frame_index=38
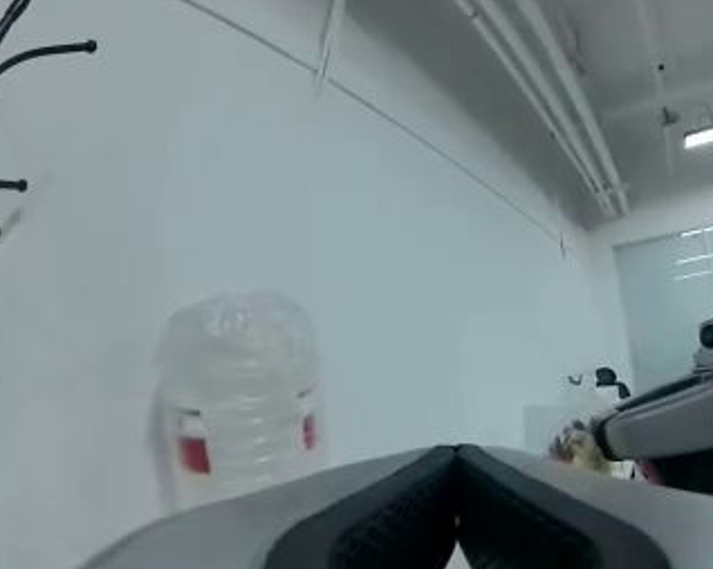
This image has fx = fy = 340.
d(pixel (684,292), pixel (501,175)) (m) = 2.71
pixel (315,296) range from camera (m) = 0.97
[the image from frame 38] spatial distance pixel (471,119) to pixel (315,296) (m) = 1.50
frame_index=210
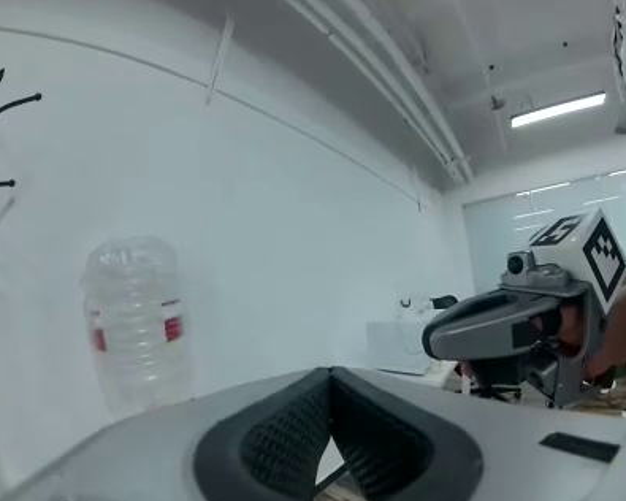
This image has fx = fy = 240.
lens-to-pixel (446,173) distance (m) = 3.48
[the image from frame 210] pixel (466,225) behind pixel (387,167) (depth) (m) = 1.11
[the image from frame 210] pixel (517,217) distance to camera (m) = 2.79
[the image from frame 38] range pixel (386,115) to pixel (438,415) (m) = 1.21
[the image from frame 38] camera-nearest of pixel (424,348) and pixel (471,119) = pixel (424,348)
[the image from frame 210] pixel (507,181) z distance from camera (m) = 2.88
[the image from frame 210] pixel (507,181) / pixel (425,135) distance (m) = 1.81
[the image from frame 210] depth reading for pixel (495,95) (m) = 2.26
